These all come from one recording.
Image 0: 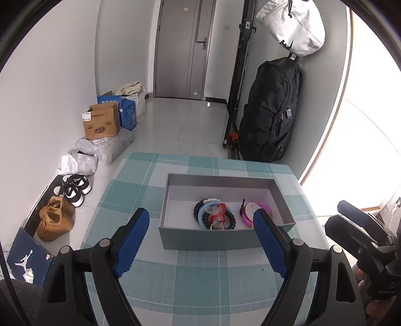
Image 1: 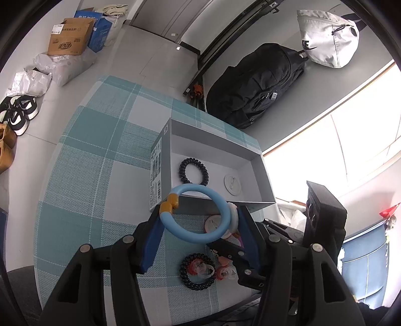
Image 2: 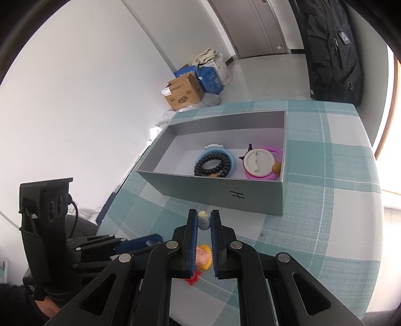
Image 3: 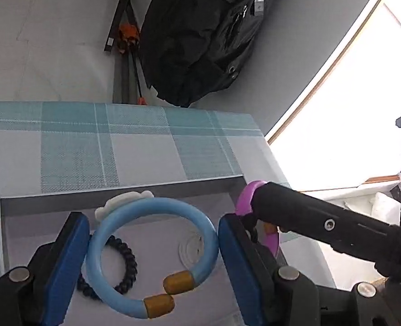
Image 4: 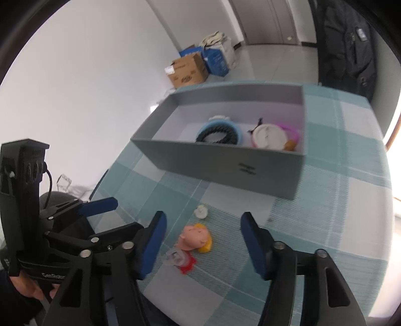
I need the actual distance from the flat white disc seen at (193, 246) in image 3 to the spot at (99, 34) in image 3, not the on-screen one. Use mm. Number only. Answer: 1187
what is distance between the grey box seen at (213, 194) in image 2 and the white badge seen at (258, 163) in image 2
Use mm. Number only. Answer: 69
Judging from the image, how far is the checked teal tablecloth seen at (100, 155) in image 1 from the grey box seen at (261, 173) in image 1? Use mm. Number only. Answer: 254
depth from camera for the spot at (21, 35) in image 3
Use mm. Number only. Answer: 898
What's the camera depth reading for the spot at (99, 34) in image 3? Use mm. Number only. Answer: 1122
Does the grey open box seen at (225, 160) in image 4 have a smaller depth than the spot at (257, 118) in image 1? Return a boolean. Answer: true
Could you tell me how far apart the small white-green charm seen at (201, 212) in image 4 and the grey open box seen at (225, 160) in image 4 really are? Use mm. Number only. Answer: 58
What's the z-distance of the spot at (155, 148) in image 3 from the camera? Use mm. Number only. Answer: 290
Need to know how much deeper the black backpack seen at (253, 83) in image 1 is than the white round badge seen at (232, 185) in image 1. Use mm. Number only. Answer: 171
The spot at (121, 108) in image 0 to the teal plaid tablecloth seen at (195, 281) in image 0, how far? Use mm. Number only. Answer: 1290
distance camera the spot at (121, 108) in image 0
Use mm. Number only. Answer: 1076
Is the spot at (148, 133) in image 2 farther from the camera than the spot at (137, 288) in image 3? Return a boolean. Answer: true
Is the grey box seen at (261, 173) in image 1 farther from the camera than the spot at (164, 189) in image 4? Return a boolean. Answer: true
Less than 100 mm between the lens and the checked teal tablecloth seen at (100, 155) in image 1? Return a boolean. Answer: false
